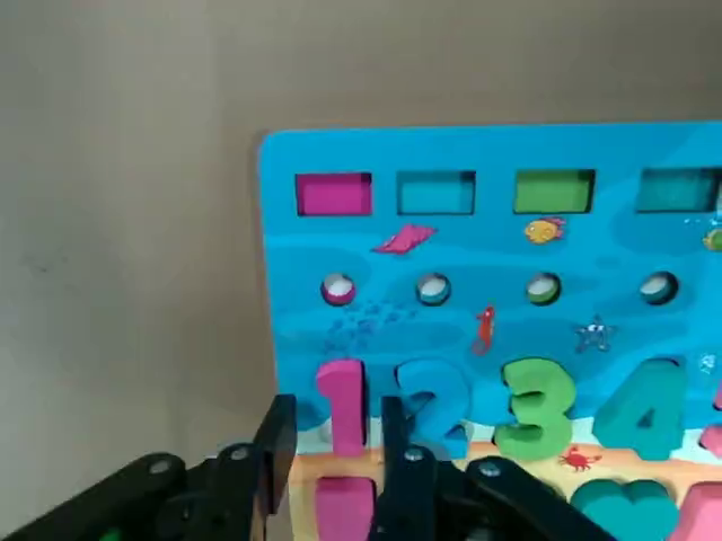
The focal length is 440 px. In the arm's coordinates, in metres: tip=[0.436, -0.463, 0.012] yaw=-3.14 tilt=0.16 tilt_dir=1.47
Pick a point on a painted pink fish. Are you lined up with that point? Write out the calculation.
Painted pink fish: pixel (412, 236)
Spot straight below the gripper: (340, 413)
Error right in the image ≈ 0.024 m
Error up in the image ≈ 0.065 m
Image right, in the arm's axes = (cos(yaw), sin(yaw)) = (cos(-3.14), sin(-3.14)) = (-1.000, -0.002)
Image up, in the arm's axes = (-sin(yaw), cos(yaw)) = (0.002, -1.000)
Move = error right × image right + error up × image up = 0.024 × (-1.000, -0.002) + 0.065 × (0.002, -1.000) = (-0.024, -0.065) m
Goal = tip + move = (0.436, -0.463) + (-0.024, -0.065) = (0.412, -0.528) m
Length of the move = √((-0.024)² + (-0.065)²) = 0.069 m
Lined up (within 0.02 m)? 0.069 ≥ 0.02, so no
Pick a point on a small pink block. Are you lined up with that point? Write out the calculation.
Small pink block: pixel (344, 498)
Spot straight below the gripper: (340, 413)
Error right in the image ≈ 0.001 m
Error up in the image ≈ -0.040 m
Image right, in the arm's axes = (cos(yaw), sin(yaw)) = (cos(-3.14), sin(-3.14)) = (-1.000, -0.002)
Image up, in the arm's axes = (-sin(yaw), cos(yaw)) = (0.002, -1.000)
Move = error right × image right + error up × image up = 0.001 × (-1.000, -0.002) + (-0.040) × (0.002, -1.000) = (-0.001, 0.040) m
Goal = tip + move = (0.436, -0.463) + (-0.001, 0.040) = (0.435, -0.423) m
Length of the move = √((-0.001)² + 0.040²) = 0.040 m
Lined up (within 0.02 m)? 0.040 ≥ 0.02, so no
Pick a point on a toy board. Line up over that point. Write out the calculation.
Toy board: pixel (510, 278)
Spot straight below the gripper: (340, 413)
Error right in the image ≈ 0.058 m
Error up in the image ≈ 0.050 m
Image right, in the arm's axes = (cos(yaw), sin(yaw)) = (cos(-3.14), sin(-3.14)) = (-1.000, -0.002)
Image up, in the arm's axes = (-sin(yaw), cos(yaw)) = (0.002, -1.000)
Move = error right × image right + error up × image up = 0.058 × (-1.000, -0.002) + 0.050 × (0.002, -1.000) = (-0.058, -0.050) m
Goal = tip + move = (0.436, -0.463) + (-0.058, -0.050) = (0.378, -0.513) m
Length of the move = √((-0.058)² + (-0.050)²) = 0.077 m
Lined up to begin with (within 0.02 m)? 0.077 ≥ 0.02, so no
